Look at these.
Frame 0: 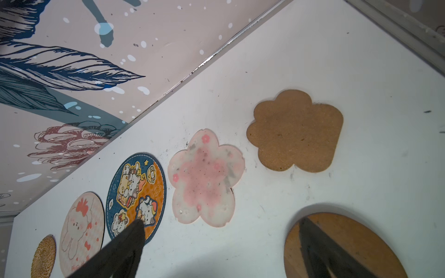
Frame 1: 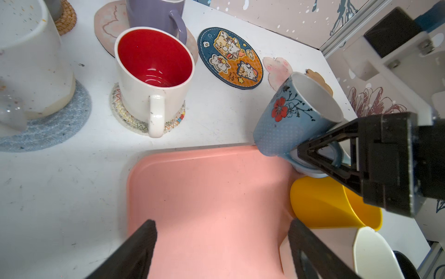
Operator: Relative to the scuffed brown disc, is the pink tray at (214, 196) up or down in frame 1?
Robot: Down.
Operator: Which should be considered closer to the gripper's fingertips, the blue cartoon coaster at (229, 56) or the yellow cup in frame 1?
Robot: The yellow cup.
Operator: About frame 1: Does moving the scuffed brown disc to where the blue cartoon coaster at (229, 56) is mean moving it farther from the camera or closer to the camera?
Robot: Farther.
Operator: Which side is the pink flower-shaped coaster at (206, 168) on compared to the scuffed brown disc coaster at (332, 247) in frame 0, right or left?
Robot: Left.
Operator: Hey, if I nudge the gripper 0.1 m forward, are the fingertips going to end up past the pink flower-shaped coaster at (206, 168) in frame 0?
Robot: No.
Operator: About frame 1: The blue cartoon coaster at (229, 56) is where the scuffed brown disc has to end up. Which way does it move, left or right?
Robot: Right.
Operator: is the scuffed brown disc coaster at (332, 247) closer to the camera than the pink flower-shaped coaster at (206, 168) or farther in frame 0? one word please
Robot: Closer.
